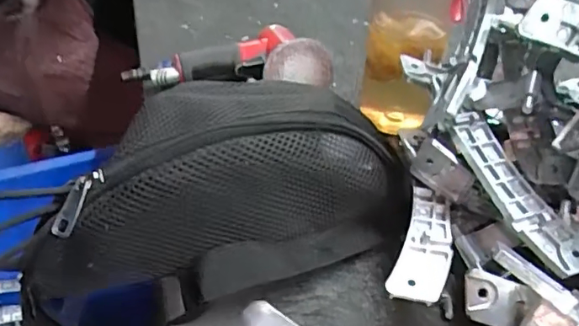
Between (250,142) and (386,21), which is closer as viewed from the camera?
(250,142)

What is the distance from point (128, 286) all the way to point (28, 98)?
71.9 centimetres

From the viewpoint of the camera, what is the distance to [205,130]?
0.32 m

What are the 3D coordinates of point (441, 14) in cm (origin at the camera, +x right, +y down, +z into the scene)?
(13.4, -13.0, 46.6)

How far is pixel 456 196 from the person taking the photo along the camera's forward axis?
358 millimetres

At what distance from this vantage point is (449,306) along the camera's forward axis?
34.0 centimetres

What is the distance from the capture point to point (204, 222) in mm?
343

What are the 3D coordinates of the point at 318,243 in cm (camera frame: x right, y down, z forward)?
(2.1, 5.7, 38.0)

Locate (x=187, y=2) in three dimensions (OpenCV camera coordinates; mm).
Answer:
(-142, -222, 740)

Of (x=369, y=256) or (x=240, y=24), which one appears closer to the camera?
(x=369, y=256)

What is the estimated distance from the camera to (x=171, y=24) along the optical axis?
2.268 feet

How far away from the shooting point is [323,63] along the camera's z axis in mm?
519

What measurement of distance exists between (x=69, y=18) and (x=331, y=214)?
822 millimetres

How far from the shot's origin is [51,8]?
3.202ft

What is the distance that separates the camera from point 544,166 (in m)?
0.34

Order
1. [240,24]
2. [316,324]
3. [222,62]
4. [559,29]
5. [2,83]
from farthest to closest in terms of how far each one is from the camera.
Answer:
[2,83]
[240,24]
[222,62]
[316,324]
[559,29]

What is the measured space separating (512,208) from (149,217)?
218 millimetres

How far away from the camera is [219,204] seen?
339 mm

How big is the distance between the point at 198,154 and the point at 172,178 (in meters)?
0.02

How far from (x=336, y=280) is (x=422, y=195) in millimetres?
82

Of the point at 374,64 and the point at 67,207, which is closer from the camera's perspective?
the point at 67,207

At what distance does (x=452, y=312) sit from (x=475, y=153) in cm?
10.3

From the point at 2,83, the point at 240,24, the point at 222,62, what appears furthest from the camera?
the point at 2,83
